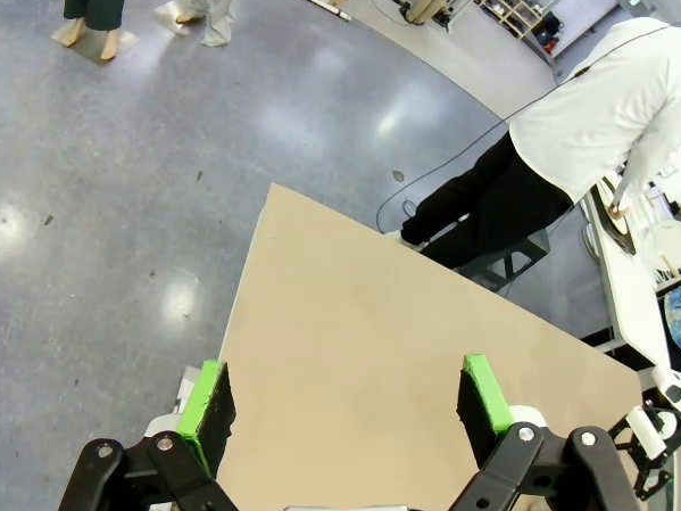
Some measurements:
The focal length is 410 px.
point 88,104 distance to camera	132 cm.
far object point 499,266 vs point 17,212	Point 499,266.
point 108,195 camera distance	124 cm.
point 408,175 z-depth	219 cm.
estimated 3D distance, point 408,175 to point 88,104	161 cm.
